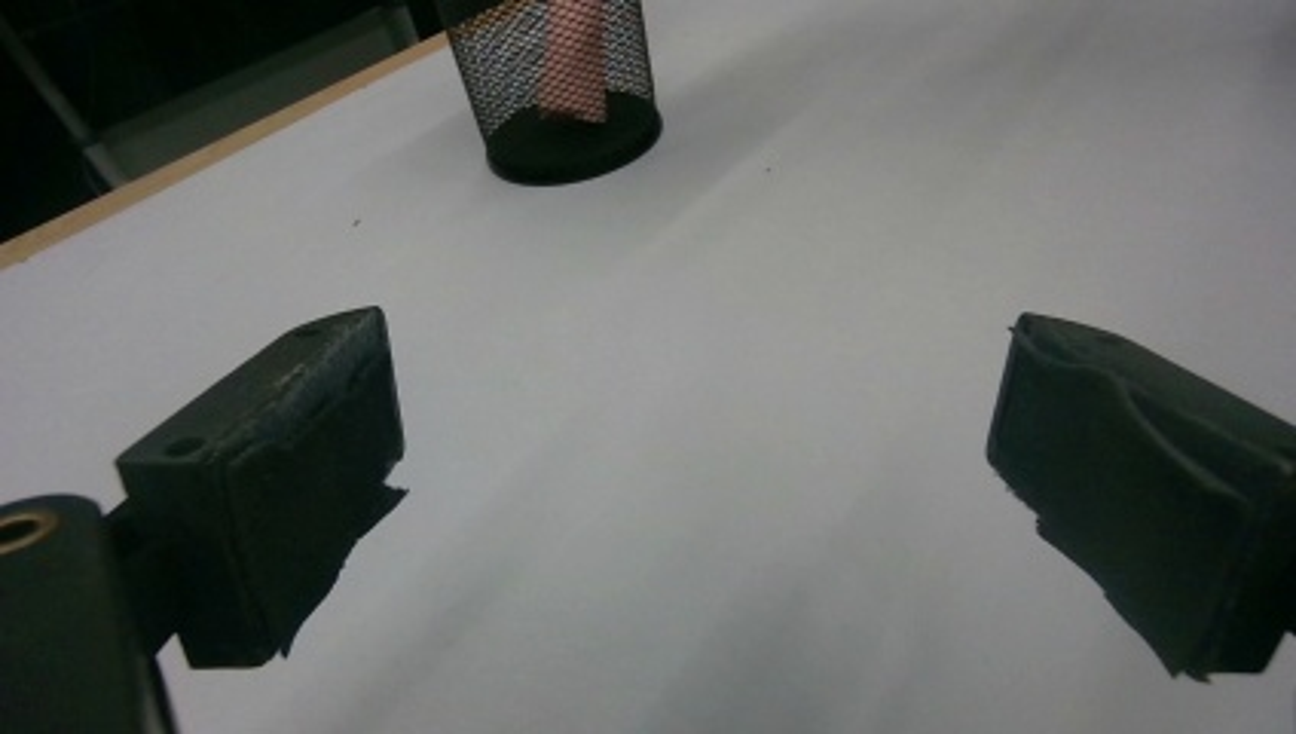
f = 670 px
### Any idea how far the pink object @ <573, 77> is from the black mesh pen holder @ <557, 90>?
0.8 centimetres

